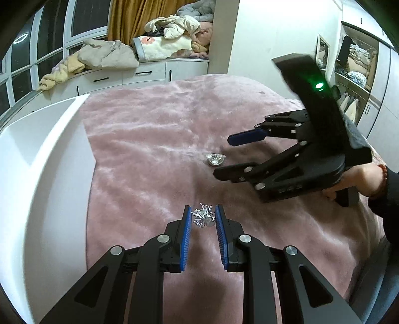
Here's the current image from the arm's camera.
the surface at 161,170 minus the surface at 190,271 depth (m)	0.075
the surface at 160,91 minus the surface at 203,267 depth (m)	0.201
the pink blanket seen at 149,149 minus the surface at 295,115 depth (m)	0.043
